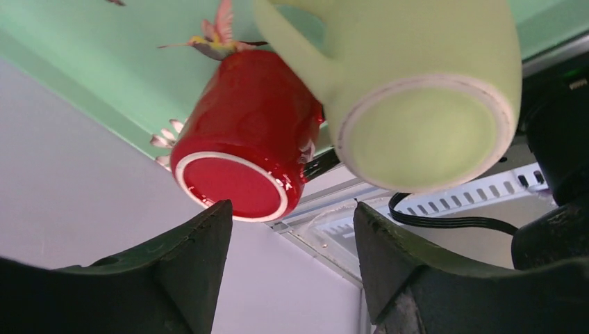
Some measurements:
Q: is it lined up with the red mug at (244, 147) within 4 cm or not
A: yes
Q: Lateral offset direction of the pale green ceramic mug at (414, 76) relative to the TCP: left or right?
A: right
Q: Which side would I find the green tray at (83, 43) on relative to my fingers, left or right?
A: left
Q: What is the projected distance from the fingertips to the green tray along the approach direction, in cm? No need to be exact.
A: 14
